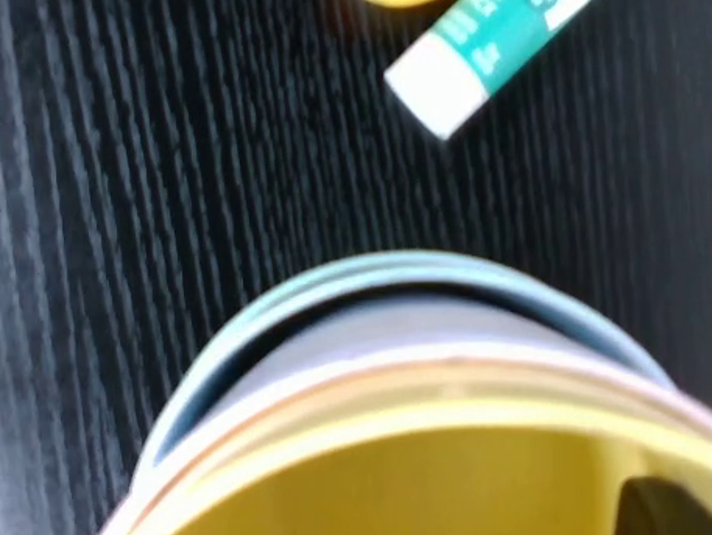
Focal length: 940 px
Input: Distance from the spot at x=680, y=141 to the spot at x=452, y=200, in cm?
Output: 5.2
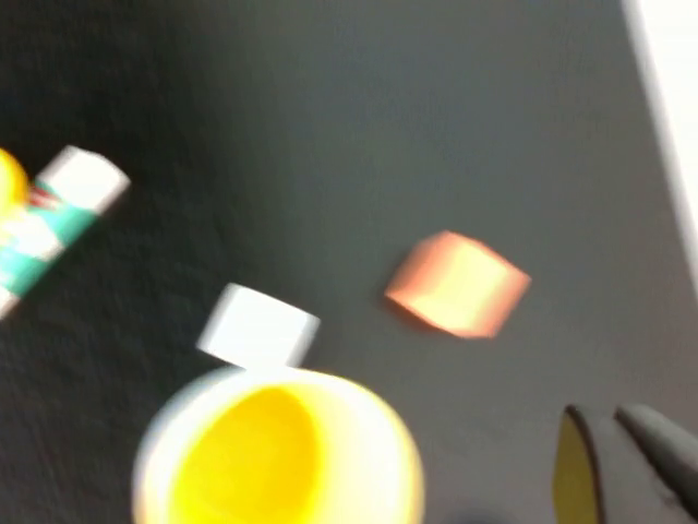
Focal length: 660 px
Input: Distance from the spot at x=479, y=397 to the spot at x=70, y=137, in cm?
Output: 28.2
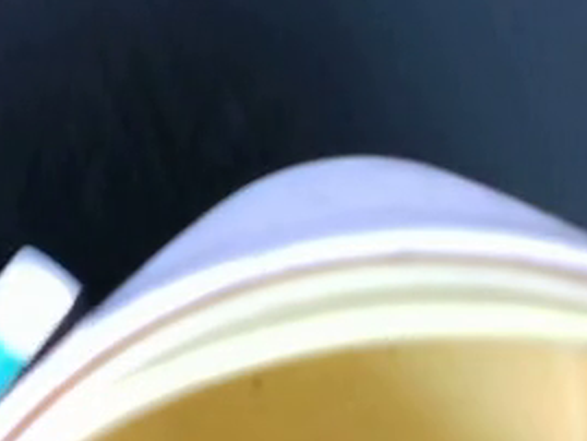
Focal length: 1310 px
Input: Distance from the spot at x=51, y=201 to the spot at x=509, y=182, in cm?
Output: 13.4
